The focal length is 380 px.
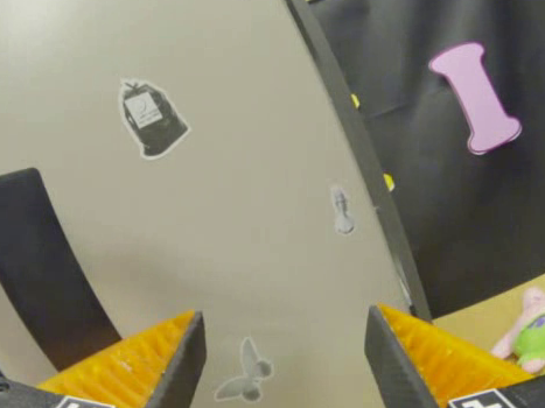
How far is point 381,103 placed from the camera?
689 millimetres

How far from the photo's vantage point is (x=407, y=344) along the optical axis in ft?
0.389

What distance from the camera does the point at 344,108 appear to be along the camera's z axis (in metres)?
0.338

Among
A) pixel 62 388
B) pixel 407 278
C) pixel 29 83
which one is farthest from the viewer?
pixel 407 278

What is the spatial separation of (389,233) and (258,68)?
22.0 cm

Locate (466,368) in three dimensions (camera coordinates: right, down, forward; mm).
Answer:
(58, 59, 94)

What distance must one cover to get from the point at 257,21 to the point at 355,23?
19.86 inches

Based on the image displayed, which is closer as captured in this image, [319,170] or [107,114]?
[107,114]

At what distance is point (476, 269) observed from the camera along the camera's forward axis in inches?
27.34

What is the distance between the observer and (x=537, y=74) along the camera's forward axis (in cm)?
58.6

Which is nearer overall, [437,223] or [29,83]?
[29,83]

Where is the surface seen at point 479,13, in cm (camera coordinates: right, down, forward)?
(43.5, -43.8, 59.5)

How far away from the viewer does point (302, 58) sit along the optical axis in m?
0.314

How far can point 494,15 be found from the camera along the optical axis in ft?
1.925

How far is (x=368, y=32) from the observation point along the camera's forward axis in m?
0.667

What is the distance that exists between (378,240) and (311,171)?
0.121m

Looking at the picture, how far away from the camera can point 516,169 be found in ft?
2.092

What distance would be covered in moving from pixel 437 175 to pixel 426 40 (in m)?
0.312

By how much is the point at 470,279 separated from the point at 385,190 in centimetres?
50.7

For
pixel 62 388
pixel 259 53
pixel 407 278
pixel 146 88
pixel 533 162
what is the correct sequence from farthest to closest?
pixel 533 162
pixel 407 278
pixel 259 53
pixel 146 88
pixel 62 388

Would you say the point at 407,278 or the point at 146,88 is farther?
the point at 407,278

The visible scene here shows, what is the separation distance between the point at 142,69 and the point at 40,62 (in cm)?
5.9

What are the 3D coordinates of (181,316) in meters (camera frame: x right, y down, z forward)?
(-0.037, 0.052, 0.143)
